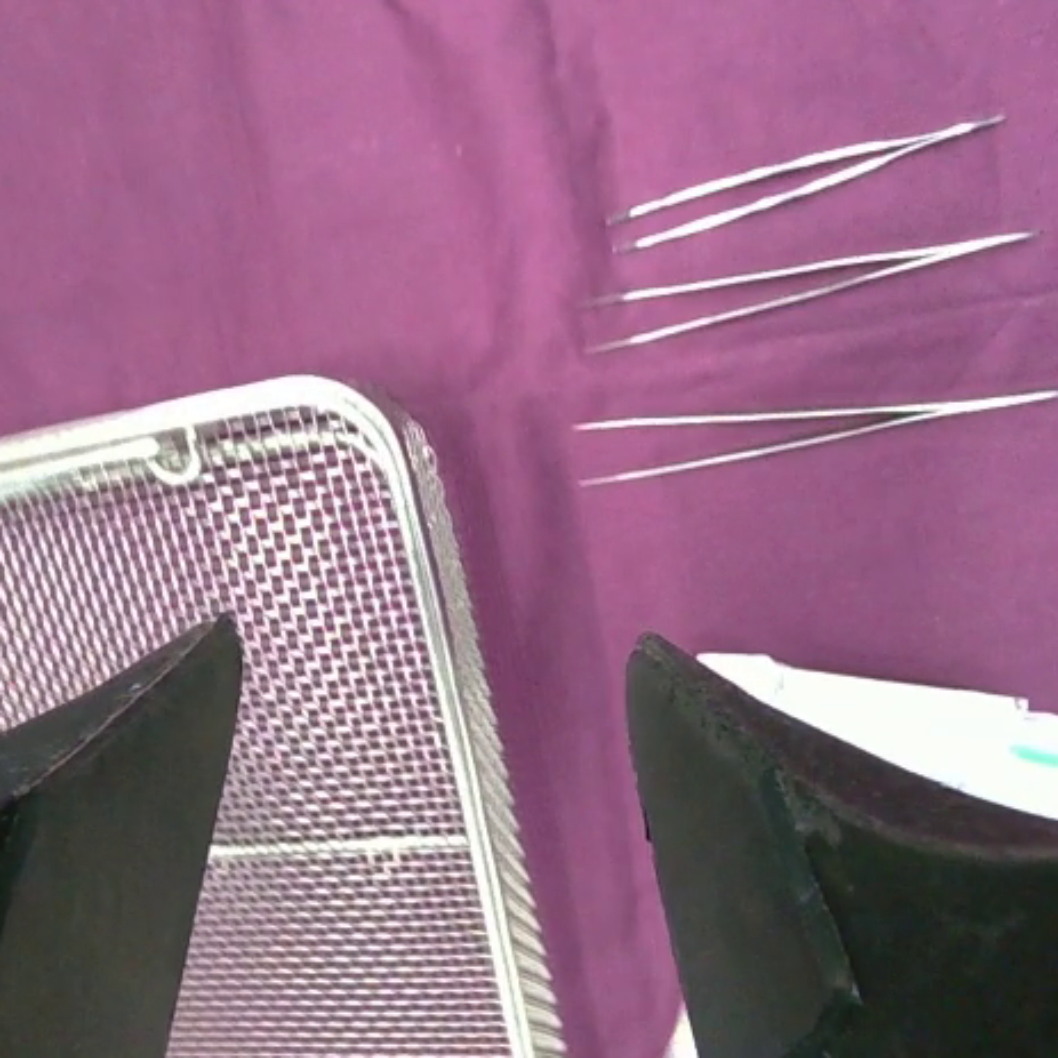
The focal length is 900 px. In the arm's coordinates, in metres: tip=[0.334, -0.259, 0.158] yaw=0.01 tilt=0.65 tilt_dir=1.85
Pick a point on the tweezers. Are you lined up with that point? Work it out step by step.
Tweezers: at (928, 410)
Going straight down, the gripper lands at: (523, 492)
Error right in the picture: about 0.114 m
Error up in the picture: about 0.028 m
Picture right, in the arm's axes = (cos(yaw), sin(yaw)) = (cos(0.01), sin(0.01)) = (1.000, 0.010)
Picture up, in the arm's axes = (-sin(yaw), cos(yaw)) = (-0.010, 1.000)
Move = error right * picture right + error up * picture up = 0.114 * (1.000, 0.010) + 0.028 * (-0.010, 1.000) = (0.114, 0.029) m
Target = tip + move = (0.334, -0.259) + (0.114, 0.029) = (0.448, -0.230) m
Distance to move = sqrt(0.114^2 + 0.029^2) = 0.118 m
Lined up (within 0.02 m)? 0.118 >= 0.02, so no
